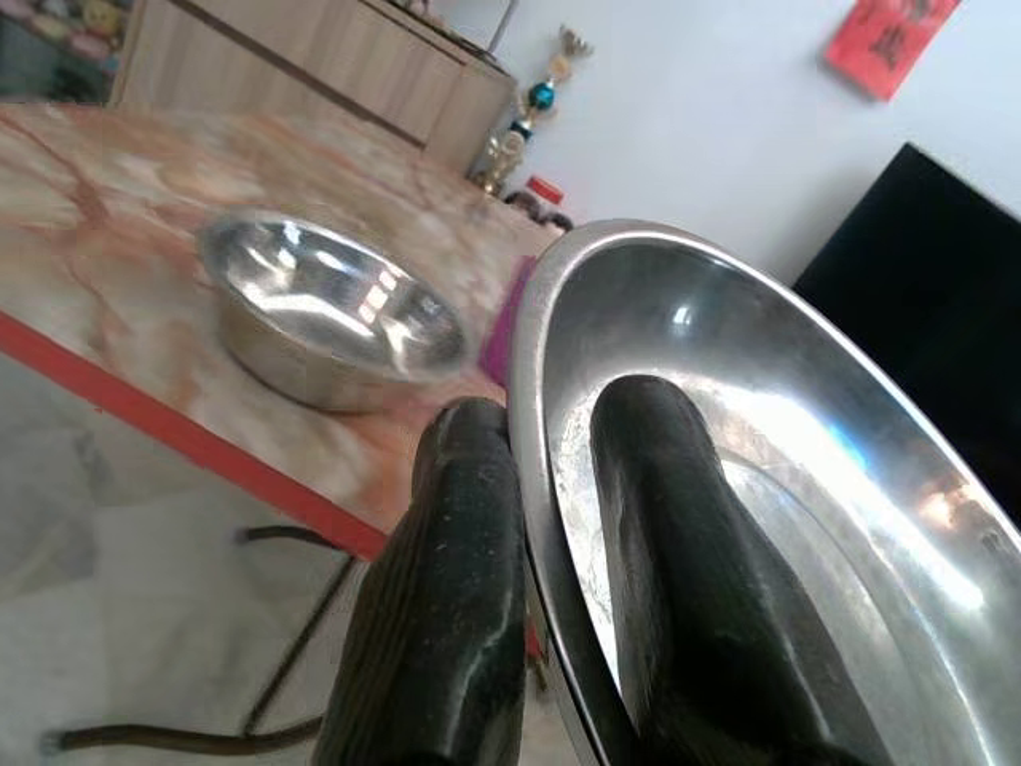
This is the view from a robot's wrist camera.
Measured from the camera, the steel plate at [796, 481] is 19.2 cm away.
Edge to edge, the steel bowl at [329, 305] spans 13.9 cm.
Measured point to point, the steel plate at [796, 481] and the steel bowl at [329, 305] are 27.8 cm apart.
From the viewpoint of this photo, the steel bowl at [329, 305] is 37.8 cm away.
